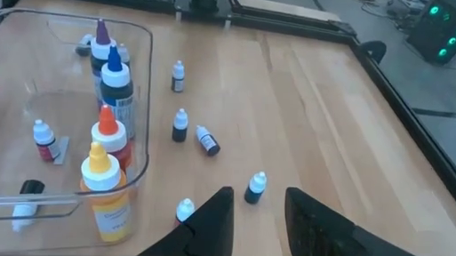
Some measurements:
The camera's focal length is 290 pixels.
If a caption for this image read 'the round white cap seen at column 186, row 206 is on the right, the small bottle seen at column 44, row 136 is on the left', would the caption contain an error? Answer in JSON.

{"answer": "no"}

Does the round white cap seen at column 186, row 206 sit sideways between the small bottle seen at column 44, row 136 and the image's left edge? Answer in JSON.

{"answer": "no"}

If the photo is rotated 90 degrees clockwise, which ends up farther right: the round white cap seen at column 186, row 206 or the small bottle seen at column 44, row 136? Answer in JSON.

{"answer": "the small bottle"}

